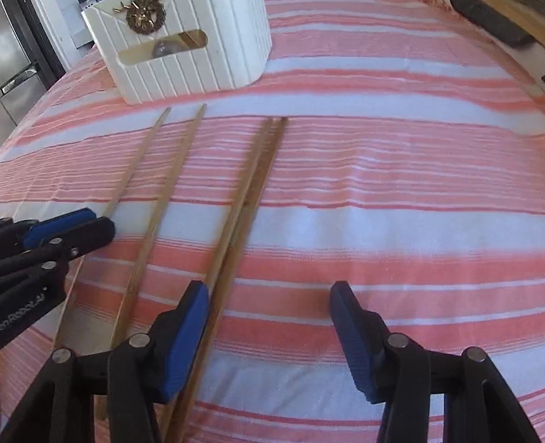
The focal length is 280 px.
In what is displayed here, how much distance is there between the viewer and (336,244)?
0.137 meters

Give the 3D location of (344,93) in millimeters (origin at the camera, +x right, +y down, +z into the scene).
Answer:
(59, -103, 205)

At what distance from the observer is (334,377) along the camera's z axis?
0.337 ft

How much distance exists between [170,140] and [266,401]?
0.191m

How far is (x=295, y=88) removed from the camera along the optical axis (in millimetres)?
217

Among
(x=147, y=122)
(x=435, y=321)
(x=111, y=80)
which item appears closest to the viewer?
(x=435, y=321)

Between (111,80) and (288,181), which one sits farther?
(111,80)

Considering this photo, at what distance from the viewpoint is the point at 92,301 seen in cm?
13.5

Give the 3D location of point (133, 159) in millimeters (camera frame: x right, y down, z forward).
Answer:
(-112, -50, 202)

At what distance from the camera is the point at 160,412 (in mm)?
99

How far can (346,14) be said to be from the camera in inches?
12.73

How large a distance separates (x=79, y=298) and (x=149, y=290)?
53mm

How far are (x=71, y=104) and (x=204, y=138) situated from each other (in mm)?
290

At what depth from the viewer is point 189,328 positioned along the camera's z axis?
0.087 metres

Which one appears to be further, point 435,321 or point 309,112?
point 309,112

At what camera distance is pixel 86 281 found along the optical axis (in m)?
0.143

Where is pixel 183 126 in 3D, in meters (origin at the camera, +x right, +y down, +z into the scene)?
(-0.073, -0.078, 0.211)

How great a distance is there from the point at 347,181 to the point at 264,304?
0.084 meters

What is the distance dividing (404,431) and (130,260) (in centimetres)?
15.5

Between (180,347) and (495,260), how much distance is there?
154 millimetres

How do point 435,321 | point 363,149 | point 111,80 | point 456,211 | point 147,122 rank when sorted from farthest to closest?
point 111,80, point 147,122, point 363,149, point 456,211, point 435,321

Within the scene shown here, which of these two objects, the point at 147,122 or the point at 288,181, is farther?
the point at 147,122

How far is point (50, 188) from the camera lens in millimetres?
205
